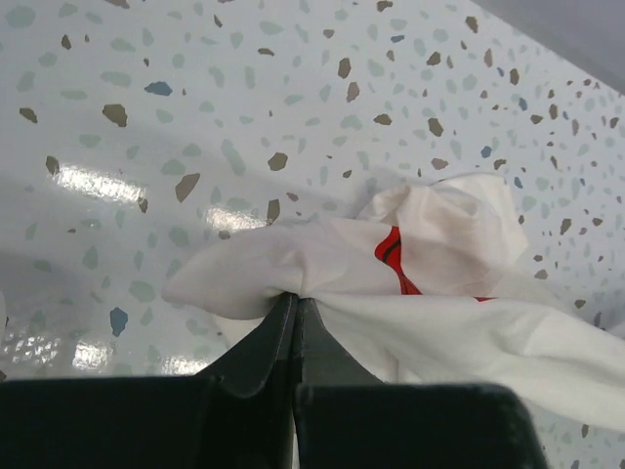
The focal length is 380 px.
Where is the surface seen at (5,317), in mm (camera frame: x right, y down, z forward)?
(-220, 56, 265)

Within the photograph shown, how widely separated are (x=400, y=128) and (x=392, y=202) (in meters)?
0.082

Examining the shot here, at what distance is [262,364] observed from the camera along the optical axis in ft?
0.262

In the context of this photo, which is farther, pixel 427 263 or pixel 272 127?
pixel 427 263

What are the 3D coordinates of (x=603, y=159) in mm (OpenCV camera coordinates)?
(366, -100, 485)

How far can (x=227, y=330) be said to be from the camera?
0.313 meters

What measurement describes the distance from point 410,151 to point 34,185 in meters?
0.320

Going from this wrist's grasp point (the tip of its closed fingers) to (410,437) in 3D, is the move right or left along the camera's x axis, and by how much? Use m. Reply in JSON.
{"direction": "right", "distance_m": 0.016}

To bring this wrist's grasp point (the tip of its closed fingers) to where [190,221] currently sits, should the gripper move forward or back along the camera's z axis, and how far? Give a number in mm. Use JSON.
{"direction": "forward", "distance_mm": 160}

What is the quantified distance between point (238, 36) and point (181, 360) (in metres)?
0.273

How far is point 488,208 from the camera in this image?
388 mm

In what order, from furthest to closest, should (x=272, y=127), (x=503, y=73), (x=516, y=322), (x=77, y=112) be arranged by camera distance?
1. (x=503, y=73)
2. (x=272, y=127)
3. (x=77, y=112)
4. (x=516, y=322)

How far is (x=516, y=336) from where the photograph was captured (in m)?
0.248

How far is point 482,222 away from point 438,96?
0.455 feet

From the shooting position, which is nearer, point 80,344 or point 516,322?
point 516,322

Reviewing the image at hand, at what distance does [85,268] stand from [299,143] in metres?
0.199

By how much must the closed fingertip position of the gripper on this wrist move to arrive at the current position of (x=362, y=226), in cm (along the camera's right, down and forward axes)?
(4.6, -3.4, 18.0)

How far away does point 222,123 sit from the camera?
1.039 feet

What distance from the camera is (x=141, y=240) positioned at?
0.295 meters

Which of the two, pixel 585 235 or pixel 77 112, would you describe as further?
pixel 585 235

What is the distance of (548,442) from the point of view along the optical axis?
1.482ft

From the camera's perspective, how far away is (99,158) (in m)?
0.285

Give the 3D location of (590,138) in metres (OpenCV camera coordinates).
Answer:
(0.344, -0.126, 0.477)

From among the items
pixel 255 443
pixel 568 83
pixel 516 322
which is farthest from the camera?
pixel 568 83

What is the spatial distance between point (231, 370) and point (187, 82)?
0.291m

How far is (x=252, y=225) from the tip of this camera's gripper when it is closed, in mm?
188

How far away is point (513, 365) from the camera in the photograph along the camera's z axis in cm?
26.0
